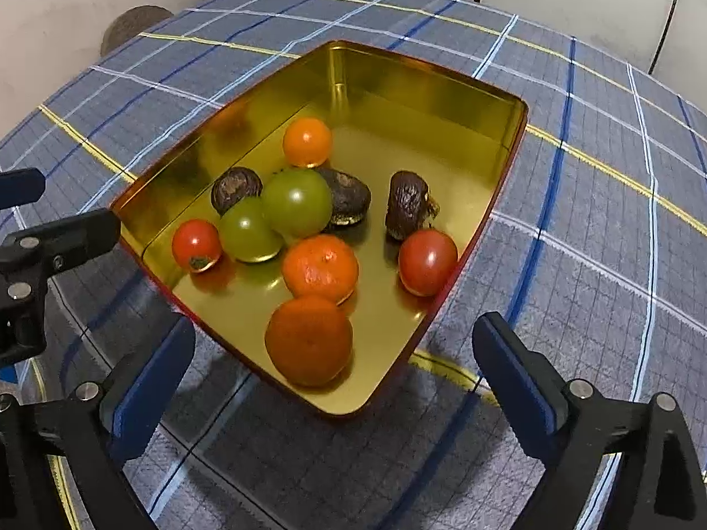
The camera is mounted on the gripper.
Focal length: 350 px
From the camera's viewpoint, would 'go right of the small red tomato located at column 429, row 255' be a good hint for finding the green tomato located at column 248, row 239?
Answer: no
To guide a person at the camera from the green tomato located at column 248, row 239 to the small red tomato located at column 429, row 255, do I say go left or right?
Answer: right
